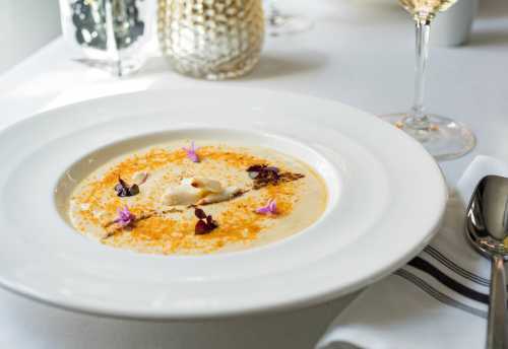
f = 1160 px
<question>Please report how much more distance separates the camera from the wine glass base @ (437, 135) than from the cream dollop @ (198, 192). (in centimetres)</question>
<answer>16.2 cm</answer>
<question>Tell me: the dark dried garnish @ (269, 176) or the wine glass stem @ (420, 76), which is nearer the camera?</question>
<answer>The dark dried garnish</answer>
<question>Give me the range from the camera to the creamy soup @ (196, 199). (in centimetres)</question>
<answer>68.0 cm</answer>
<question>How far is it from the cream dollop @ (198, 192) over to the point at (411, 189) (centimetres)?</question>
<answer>12.4 cm</answer>
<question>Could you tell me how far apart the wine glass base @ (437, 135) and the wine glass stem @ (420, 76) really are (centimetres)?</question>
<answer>4.5 cm</answer>
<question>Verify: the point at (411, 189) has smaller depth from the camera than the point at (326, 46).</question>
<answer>Yes</answer>
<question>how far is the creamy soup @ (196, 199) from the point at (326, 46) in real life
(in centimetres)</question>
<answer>39.5 cm</answer>
